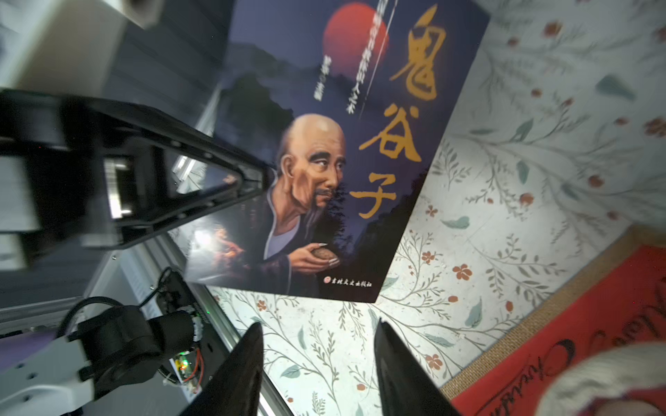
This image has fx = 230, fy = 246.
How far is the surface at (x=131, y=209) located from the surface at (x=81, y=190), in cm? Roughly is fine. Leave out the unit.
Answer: 2
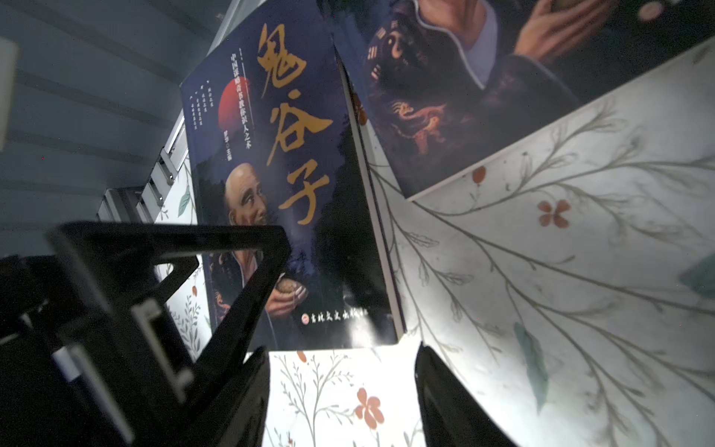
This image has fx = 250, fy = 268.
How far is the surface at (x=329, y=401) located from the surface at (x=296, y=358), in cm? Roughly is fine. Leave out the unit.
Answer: 3
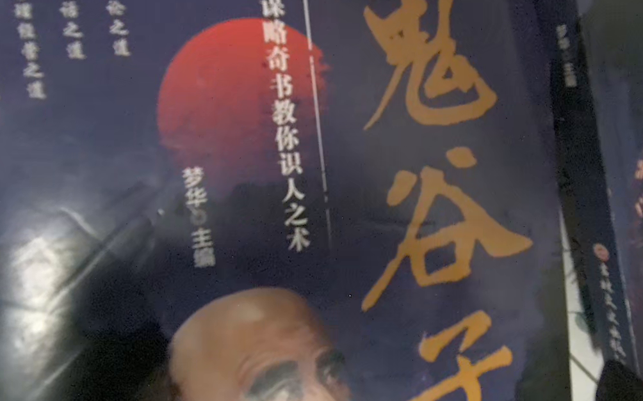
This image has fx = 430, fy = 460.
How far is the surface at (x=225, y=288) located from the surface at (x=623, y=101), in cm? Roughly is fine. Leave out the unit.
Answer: 11
